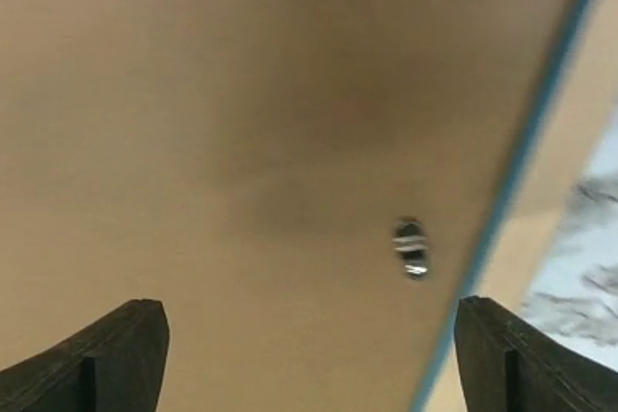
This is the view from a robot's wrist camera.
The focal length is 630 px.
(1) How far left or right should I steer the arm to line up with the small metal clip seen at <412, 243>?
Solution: 30 millimeters to the right
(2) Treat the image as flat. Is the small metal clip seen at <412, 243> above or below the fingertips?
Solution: above
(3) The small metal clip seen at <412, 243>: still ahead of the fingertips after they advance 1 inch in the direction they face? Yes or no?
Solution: yes
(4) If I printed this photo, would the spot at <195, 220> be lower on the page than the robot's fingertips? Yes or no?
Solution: no
